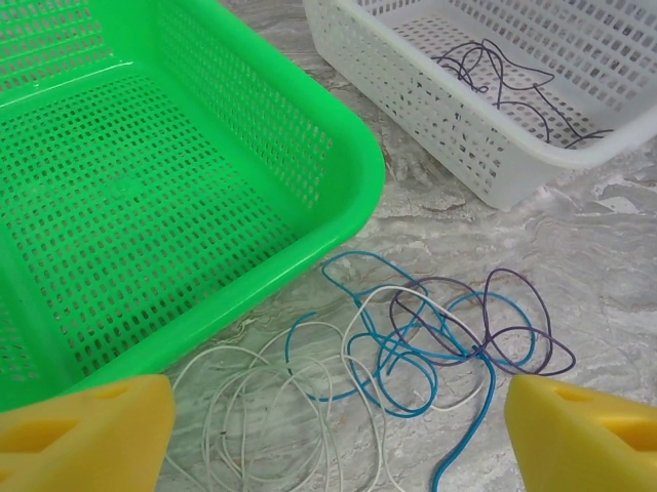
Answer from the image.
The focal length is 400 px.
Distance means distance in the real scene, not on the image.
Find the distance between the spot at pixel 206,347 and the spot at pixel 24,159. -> My estimate is 23.8 centimetres.
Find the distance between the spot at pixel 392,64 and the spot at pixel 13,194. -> My estimate is 32.0 centimetres.
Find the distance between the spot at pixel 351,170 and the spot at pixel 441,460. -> My estimate is 18.3 centimetres.
